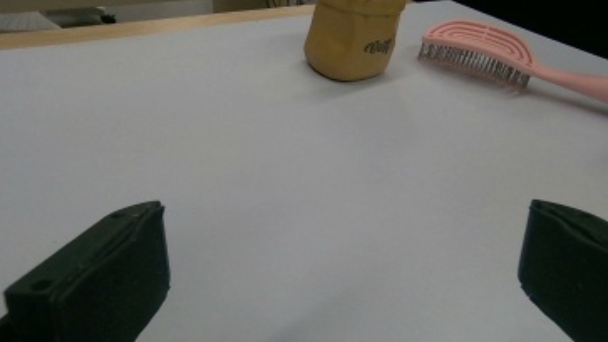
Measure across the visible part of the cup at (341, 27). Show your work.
Physical size ≈ 7.7 cm
Edges: (312, 20), (395, 42)
Size in pixels = √((395 − 312)² + (42 − 20)²) = 86 px
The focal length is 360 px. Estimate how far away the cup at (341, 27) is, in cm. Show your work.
Depth = focal length × physical size ÷ size in pixels = 360 × 7.7 ÷ 86 = 32.2 cm
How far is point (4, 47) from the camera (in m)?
0.31
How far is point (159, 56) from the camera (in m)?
0.33
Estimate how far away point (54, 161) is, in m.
0.21
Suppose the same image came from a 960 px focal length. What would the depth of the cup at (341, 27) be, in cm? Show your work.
Depth = focal length × physical size ÷ size in pixels = 960 × 7.7 ÷ 86 = 86.0 cm
